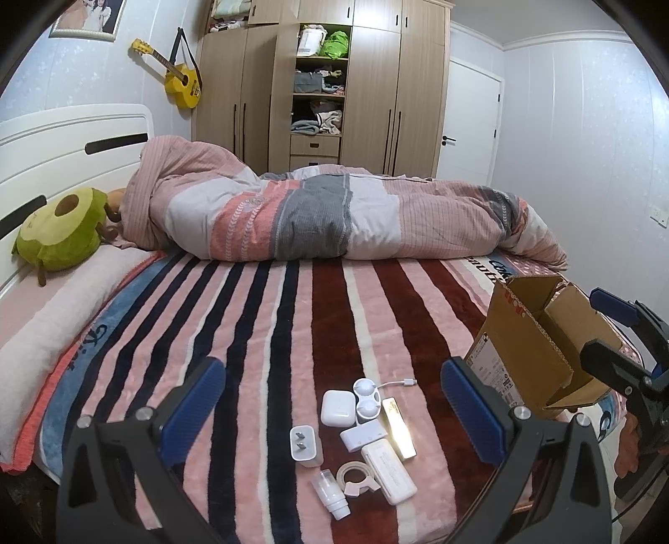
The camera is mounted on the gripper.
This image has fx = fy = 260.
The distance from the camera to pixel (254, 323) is 43.8 cm.
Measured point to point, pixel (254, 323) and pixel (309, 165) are 189.1 cm apart.
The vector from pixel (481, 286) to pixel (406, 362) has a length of 37.5 cm.
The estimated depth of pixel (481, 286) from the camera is 60.1 cm.
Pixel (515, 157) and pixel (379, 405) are 302.6 cm apart.
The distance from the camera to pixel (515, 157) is 204.6 cm.
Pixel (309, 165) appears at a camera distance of 199.7 cm.
